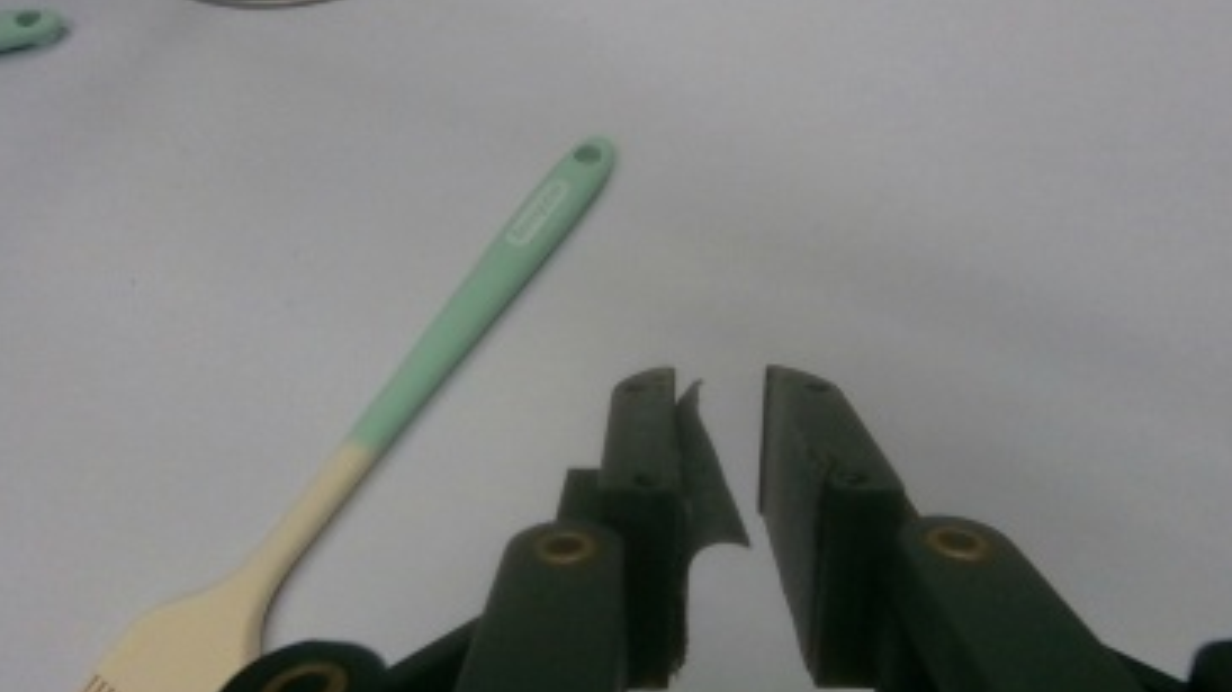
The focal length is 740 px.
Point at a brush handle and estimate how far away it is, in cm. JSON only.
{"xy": [538, 227], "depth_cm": 20.4}
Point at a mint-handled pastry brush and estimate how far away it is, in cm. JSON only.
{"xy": [190, 643], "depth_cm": 15.8}
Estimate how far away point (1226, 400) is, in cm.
17.9
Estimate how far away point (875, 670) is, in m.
0.078
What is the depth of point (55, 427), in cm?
19.2
